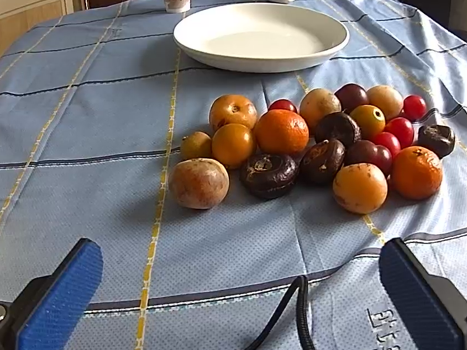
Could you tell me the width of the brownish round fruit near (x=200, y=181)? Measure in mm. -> 43 millimeters
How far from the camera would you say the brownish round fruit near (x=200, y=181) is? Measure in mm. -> 238 millimeters from the camera.
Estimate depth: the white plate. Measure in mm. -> 529 millimeters.
